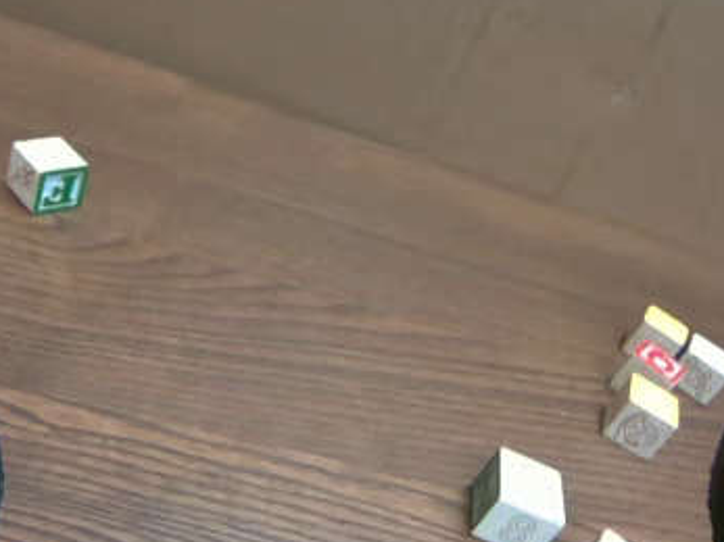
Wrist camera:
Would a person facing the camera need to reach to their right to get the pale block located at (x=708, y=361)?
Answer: no
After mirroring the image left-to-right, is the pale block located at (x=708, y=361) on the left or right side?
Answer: left
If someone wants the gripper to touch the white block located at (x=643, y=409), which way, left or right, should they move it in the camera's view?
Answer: right
